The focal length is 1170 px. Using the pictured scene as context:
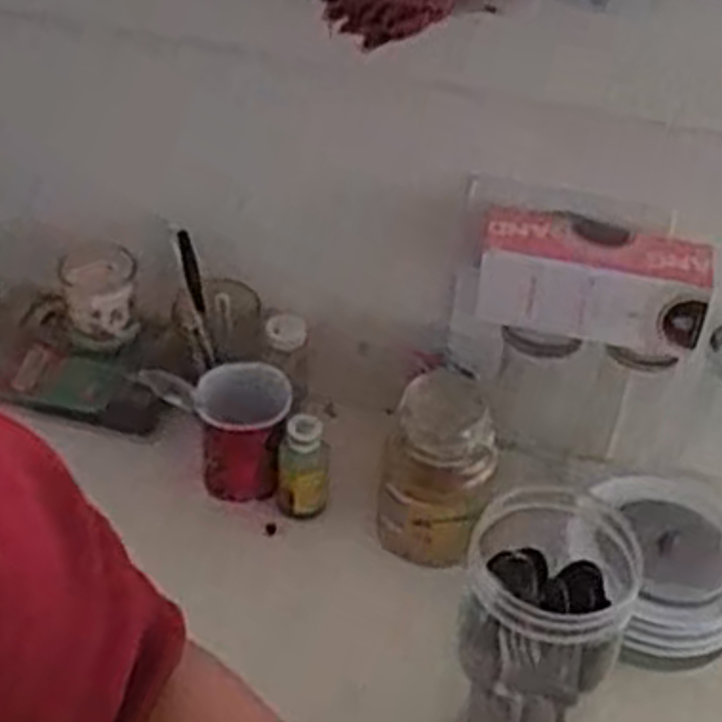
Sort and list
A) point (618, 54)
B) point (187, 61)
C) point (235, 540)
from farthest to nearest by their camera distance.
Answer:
point (235, 540), point (187, 61), point (618, 54)

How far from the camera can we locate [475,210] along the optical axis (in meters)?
0.77

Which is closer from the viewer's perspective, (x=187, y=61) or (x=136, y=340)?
(x=187, y=61)

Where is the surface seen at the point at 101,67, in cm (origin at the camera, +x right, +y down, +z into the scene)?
(-17.1, -19.5, 78.1)

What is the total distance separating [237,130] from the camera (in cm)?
78.3

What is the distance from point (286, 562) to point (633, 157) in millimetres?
373

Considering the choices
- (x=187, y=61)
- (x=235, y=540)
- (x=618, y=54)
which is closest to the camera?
(x=618, y=54)

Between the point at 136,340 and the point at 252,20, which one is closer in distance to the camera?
the point at 252,20

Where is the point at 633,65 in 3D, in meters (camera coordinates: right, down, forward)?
(0.165, -0.179, 0.691)

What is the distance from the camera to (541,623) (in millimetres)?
573

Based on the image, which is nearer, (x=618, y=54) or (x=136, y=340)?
(x=618, y=54)

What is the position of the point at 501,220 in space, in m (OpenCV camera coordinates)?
(0.092, -0.092, 0.753)

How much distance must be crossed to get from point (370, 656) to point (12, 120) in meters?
0.44

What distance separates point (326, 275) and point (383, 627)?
251mm

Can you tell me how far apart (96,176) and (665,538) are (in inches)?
18.40

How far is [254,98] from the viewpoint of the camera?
2.489 feet

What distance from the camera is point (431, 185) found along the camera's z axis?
2.493 ft

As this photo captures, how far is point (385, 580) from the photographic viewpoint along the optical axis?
0.84 metres

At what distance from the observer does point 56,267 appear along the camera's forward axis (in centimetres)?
87.2

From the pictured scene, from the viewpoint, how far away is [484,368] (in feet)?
2.80

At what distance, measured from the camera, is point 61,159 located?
0.83 meters

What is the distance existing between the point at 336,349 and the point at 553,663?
36.3 centimetres

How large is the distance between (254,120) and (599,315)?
0.26 metres
